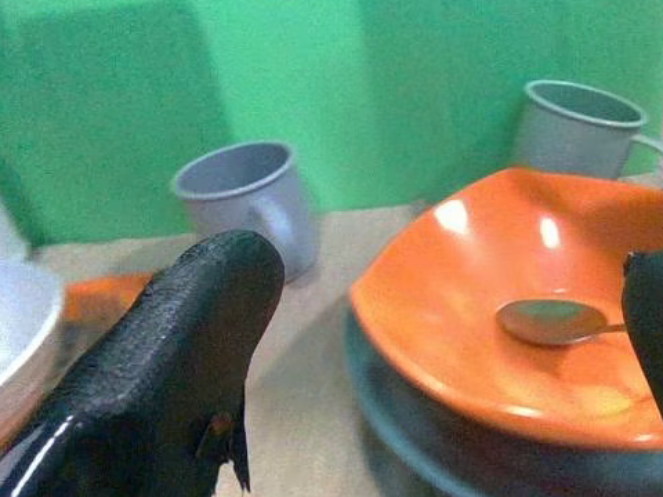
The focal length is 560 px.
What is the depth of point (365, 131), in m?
0.42
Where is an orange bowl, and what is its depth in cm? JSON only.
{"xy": [524, 232], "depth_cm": 33.5}
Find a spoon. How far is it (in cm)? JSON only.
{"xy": [539, 322], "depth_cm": 30.7}
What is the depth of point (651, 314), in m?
0.09
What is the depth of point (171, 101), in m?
0.41
